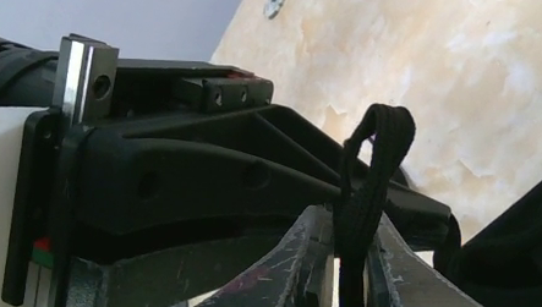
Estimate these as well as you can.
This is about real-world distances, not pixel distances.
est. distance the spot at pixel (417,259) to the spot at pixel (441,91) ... 21.6 centimeters
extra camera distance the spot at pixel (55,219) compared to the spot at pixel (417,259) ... 3.2 centimeters
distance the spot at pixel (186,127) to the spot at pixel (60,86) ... 3.3 centimeters
